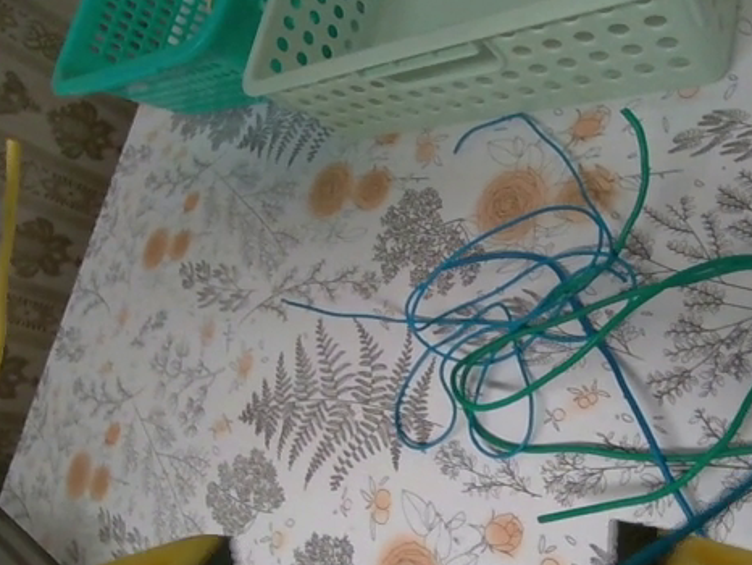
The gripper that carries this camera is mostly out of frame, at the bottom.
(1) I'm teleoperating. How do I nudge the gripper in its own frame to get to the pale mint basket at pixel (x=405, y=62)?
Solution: The hand-frame displacement from the fingertips to the pale mint basket at pixel (x=405, y=62) is 0.007 m left, 0.057 m up and 0.246 m forward.
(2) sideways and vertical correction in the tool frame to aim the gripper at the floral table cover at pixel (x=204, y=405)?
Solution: It's 0.152 m left and 0.170 m down in the gripper's frame.
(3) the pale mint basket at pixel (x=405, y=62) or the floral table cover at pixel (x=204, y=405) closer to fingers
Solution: That's the pale mint basket.
